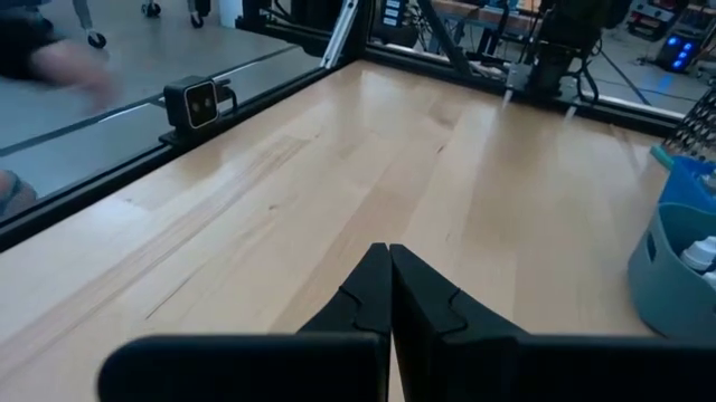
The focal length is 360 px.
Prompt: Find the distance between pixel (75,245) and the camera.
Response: Around 25.4cm

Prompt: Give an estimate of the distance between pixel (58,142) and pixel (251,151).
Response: Around 207.5cm

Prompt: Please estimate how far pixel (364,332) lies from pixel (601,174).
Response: Around 50.2cm

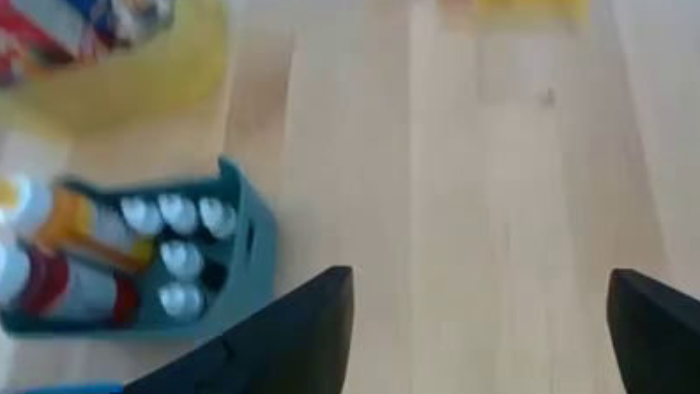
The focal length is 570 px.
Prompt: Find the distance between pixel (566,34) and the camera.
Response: Around 36.3cm

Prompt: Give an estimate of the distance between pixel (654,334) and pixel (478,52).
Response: Around 32.6cm

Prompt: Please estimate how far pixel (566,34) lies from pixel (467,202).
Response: Around 13.4cm

